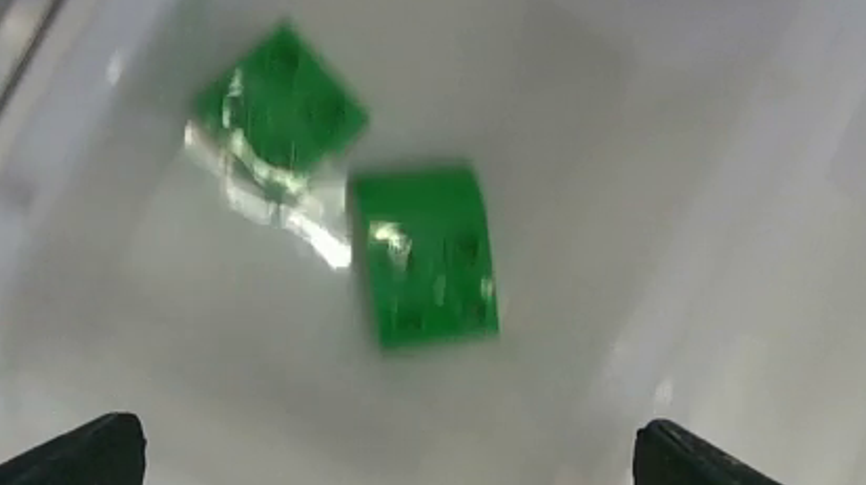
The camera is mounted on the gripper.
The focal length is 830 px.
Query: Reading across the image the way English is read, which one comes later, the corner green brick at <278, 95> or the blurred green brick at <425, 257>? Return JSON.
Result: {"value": "the blurred green brick"}
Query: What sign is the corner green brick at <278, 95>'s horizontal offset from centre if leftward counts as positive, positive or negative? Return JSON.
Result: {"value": "positive"}
